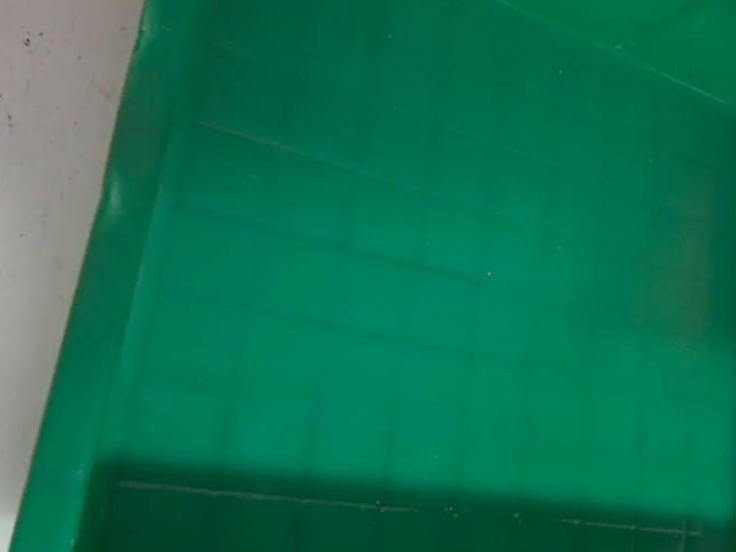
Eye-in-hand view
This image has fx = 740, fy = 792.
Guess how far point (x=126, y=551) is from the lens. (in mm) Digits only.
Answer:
225
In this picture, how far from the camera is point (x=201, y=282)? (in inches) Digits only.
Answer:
9.4
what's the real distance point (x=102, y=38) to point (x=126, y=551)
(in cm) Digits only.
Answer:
14.3
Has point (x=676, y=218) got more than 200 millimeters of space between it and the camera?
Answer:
Yes.
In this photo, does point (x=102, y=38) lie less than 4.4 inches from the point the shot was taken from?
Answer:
No.
